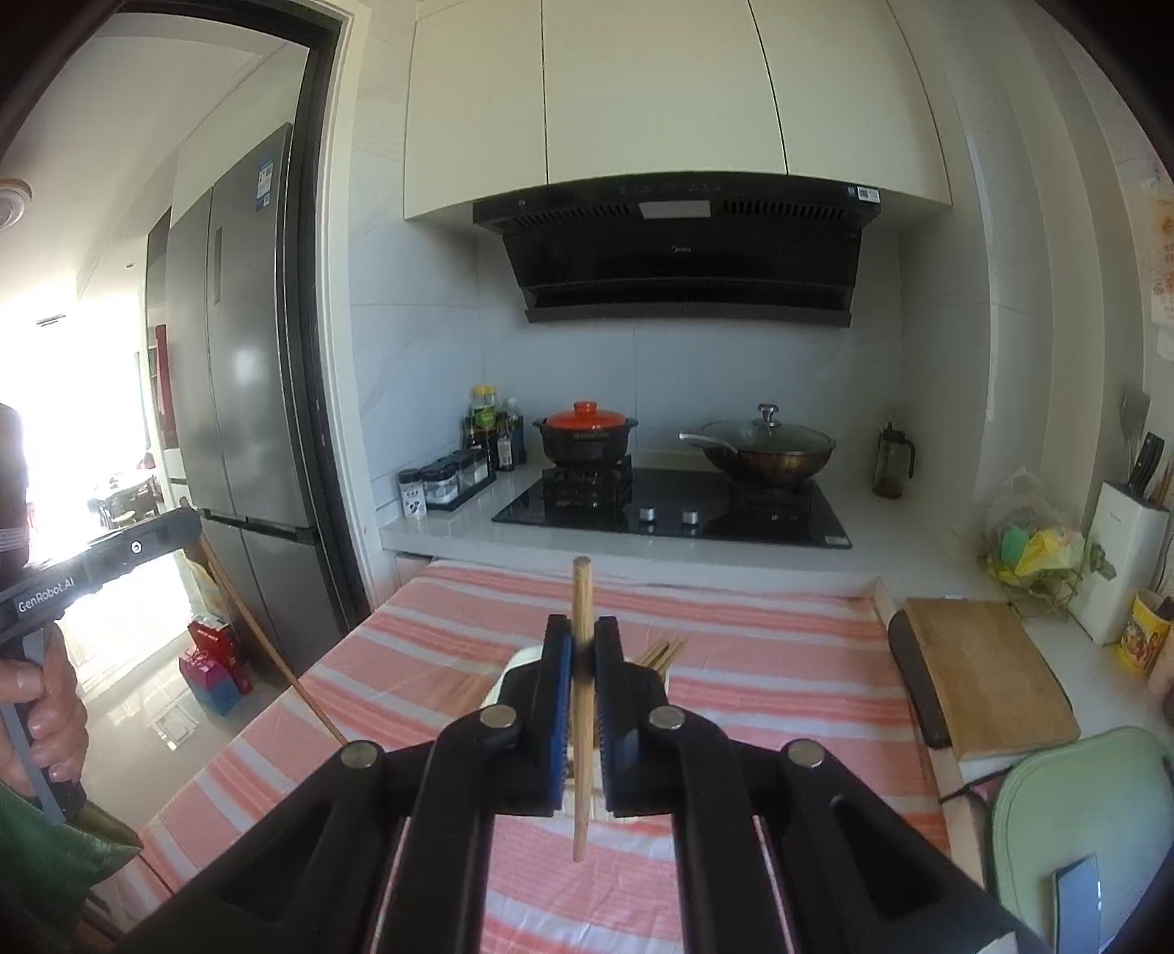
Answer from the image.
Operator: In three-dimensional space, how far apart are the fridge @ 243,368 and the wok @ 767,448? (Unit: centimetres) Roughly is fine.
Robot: Looks like 126 cm.
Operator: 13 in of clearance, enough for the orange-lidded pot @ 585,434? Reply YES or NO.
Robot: YES
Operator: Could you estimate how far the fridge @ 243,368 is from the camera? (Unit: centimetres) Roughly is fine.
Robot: Depth: 88 cm.
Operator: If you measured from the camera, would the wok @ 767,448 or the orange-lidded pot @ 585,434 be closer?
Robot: The wok is closer to the camera.
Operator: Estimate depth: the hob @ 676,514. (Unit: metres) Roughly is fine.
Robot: Estimated at 0.95 m.
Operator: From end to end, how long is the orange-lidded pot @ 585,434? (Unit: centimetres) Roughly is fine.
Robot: Around 21 cm, longest side.
